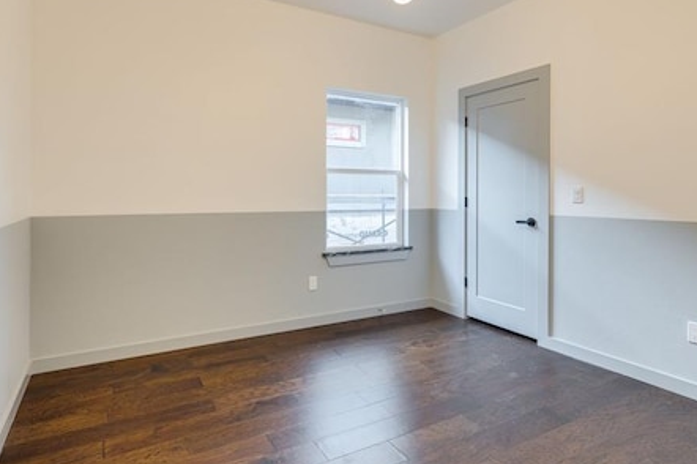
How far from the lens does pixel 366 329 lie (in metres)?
3.94

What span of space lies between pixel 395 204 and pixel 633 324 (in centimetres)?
227

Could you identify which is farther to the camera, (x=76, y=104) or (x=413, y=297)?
(x=413, y=297)

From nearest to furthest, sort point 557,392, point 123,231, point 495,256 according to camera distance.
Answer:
point 557,392 < point 123,231 < point 495,256

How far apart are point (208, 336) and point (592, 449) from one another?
267 centimetres

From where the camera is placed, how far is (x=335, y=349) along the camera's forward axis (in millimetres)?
3449

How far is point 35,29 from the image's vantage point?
2.85 m

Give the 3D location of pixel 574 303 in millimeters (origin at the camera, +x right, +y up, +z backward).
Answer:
(1681, -518, -3247)

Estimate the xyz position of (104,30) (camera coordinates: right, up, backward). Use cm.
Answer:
(-173, 144, -302)

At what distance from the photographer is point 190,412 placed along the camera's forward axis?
2.53 m

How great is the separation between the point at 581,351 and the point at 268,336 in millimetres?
2407

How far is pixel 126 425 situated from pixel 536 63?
3.67 m

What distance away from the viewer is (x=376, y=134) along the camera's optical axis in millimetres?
4327

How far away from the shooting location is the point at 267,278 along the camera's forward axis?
376 centimetres

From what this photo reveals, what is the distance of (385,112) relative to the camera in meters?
4.38

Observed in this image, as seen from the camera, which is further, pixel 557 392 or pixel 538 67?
pixel 538 67

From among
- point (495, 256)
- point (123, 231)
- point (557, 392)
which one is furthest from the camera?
point (495, 256)

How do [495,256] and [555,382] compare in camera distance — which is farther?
[495,256]

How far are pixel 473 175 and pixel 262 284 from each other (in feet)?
7.03

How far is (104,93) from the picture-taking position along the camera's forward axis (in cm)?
307

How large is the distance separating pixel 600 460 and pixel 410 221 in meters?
2.69

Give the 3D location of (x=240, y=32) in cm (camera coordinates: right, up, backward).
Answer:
(-88, 164, -346)

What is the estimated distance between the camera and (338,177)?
4117 millimetres
